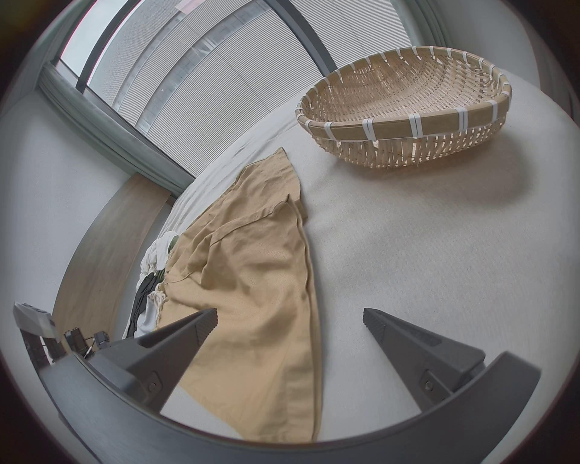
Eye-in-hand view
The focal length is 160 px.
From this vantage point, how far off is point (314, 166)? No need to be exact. That's 22cm.
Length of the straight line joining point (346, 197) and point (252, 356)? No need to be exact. 19cm or so.
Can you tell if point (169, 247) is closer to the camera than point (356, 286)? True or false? false
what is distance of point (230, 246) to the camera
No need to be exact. Roughly 18cm.
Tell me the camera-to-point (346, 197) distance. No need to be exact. The depth is 16cm.
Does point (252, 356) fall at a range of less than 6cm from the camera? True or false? false
